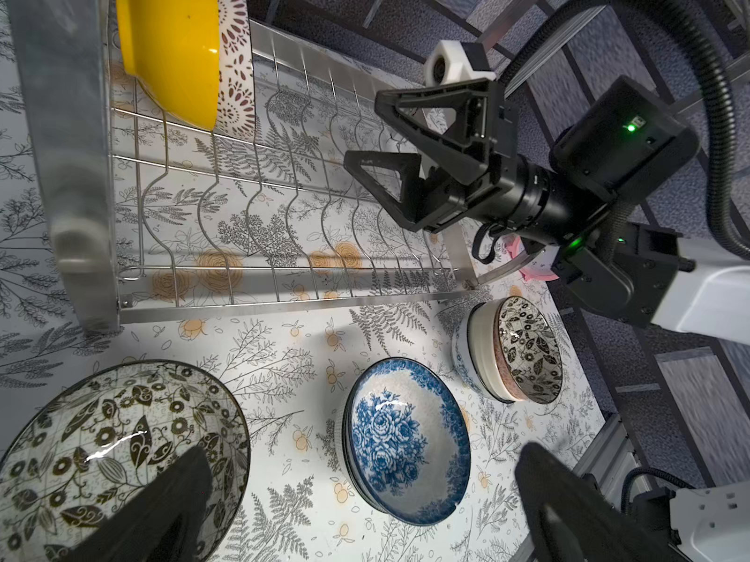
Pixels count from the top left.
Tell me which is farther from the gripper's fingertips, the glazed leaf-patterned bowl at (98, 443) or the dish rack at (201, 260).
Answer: The dish rack.
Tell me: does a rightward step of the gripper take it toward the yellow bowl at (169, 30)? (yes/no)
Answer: No.
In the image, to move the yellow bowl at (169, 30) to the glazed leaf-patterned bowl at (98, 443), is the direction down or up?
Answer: Down.
